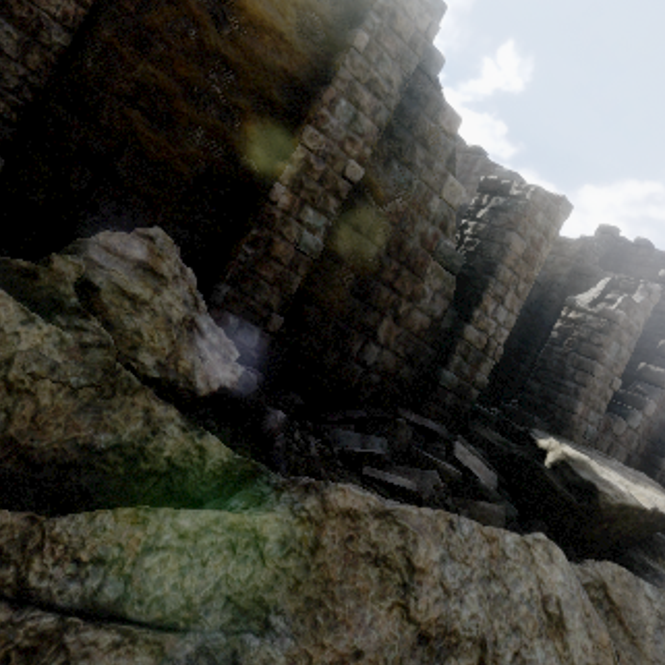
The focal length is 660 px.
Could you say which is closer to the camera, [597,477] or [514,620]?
[514,620]

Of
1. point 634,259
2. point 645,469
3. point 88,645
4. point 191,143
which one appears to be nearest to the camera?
point 88,645

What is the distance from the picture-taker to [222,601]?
585 centimetres

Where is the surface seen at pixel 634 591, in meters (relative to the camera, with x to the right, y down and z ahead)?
(4.02, 3.40, 10.19)

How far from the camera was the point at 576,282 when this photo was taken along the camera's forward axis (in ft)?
77.9

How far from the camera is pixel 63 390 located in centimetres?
593

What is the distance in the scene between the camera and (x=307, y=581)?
249 inches

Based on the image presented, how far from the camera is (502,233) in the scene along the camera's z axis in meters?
13.3

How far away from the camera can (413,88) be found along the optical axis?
10861 millimetres

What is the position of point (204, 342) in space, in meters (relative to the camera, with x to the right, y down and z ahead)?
(-1.39, 0.08, 7.07)

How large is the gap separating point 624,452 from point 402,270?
1034 centimetres

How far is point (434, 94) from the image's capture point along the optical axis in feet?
36.7

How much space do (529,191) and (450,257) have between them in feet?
7.27

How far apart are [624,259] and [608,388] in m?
18.7

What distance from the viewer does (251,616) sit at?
5.96m

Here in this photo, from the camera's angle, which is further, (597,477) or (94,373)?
(597,477)

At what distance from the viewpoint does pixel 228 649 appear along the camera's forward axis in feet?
18.7

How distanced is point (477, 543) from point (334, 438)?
3.31 meters

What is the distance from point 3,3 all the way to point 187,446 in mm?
5221

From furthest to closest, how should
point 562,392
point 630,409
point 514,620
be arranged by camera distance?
point 630,409 > point 562,392 > point 514,620

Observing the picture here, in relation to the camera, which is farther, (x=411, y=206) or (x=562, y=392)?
(x=562, y=392)

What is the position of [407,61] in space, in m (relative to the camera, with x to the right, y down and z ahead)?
(1.17, -4.32, 10.18)

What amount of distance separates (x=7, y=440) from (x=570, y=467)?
30.0ft
